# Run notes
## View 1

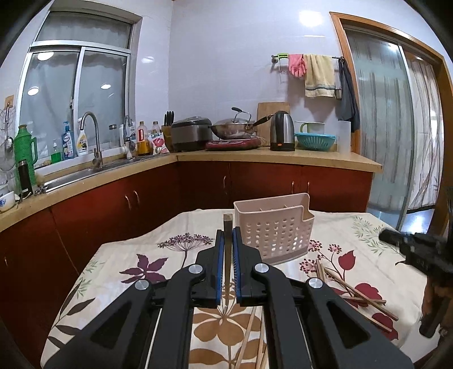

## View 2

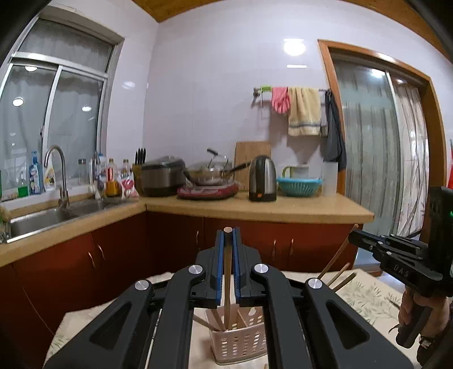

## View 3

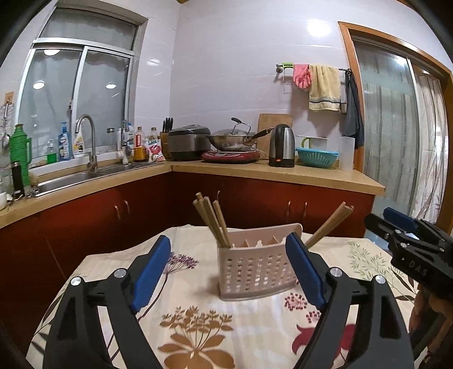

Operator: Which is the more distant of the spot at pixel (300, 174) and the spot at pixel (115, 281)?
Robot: spot at pixel (300, 174)
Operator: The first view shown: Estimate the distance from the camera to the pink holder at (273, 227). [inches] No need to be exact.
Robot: 13
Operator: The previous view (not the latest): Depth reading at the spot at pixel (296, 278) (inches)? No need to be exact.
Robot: 21
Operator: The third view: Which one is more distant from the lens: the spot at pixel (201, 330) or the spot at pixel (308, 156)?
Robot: spot at pixel (308, 156)
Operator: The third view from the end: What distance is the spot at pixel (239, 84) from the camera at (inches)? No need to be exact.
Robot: 50
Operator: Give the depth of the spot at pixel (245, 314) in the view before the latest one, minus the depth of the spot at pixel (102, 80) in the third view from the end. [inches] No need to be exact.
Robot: -29
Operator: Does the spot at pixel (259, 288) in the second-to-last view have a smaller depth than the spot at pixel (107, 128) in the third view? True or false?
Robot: True.
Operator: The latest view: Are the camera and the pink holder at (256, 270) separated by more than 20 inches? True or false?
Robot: False.
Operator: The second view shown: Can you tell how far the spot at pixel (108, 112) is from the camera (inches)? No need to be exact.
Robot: 43
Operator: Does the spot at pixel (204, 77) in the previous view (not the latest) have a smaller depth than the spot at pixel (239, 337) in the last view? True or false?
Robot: False.
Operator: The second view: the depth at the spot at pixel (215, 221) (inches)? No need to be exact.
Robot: 30
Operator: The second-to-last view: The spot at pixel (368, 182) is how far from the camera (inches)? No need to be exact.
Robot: 47
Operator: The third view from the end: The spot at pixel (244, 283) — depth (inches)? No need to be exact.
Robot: 3
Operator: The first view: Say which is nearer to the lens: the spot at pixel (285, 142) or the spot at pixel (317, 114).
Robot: spot at pixel (285, 142)
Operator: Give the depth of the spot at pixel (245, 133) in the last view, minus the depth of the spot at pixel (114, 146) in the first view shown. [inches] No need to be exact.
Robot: -7
